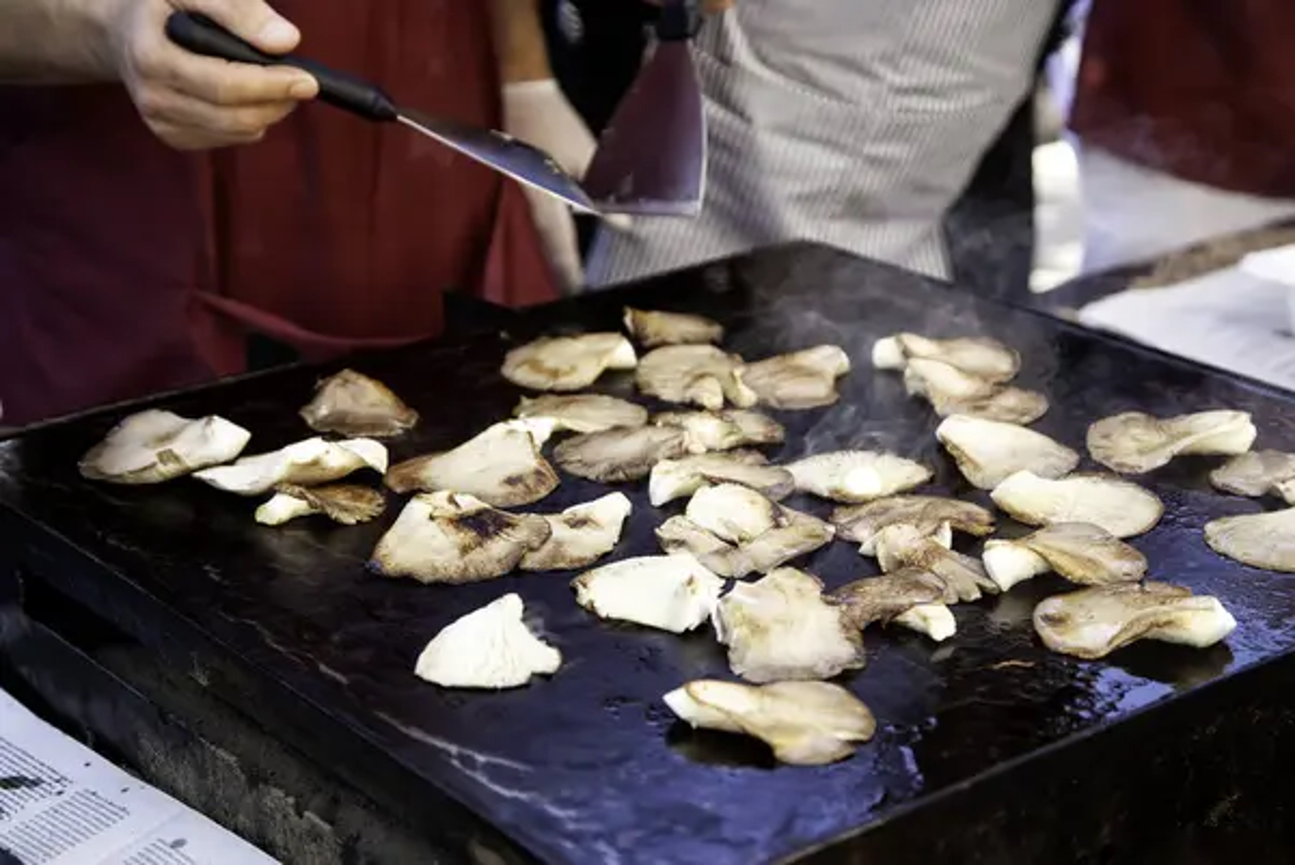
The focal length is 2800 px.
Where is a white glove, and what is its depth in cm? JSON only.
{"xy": [568, 152], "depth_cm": 196.0}
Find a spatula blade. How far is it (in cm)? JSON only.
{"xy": [655, 143], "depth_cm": 182.4}
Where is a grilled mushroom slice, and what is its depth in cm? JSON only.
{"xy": [780, 717], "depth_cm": 124.0}
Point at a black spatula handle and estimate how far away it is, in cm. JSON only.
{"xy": [244, 52], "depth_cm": 152.4}
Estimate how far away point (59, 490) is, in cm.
145.5
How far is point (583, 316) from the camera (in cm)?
172.5
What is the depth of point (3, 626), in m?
1.472
